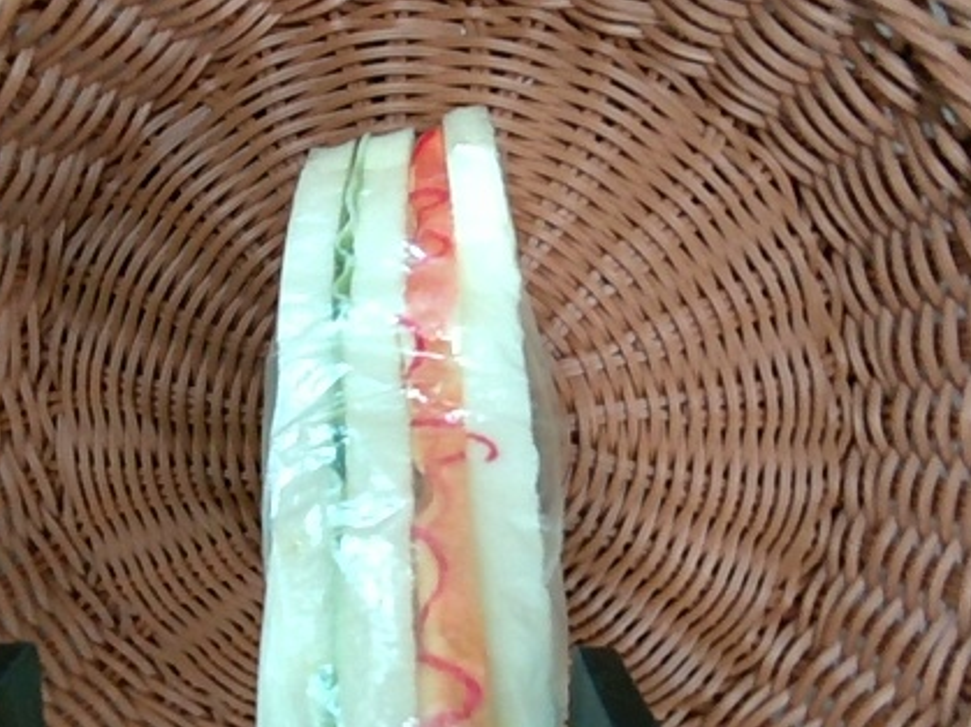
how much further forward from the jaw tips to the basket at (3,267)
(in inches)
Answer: ~3.3 in
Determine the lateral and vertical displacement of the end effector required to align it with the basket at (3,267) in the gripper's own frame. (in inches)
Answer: left 3.4 in, up 2.6 in
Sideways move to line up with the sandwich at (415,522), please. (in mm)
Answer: right 18 mm
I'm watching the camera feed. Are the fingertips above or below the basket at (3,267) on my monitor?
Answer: below
